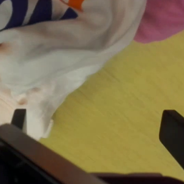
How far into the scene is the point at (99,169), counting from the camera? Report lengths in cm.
35.2 centimetres
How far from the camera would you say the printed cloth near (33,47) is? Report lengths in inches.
6.4 inches
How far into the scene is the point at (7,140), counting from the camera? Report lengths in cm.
10.2 centimetres
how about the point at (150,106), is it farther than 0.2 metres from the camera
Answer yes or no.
yes
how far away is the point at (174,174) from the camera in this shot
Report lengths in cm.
36.4 centimetres
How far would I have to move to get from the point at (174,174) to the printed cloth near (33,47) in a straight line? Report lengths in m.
0.286 metres
